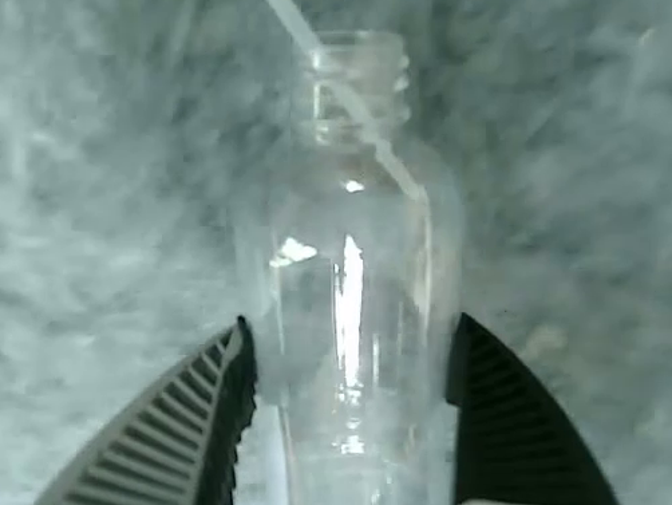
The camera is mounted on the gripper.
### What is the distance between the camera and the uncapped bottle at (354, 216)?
11.8 cm.

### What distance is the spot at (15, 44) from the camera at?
11.2 cm.

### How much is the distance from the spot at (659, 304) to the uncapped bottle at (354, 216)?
8.0 cm.

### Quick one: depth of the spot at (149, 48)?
11.3 cm.

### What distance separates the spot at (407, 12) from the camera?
11.2 cm.

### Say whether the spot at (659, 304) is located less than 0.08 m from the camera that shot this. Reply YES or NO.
NO.

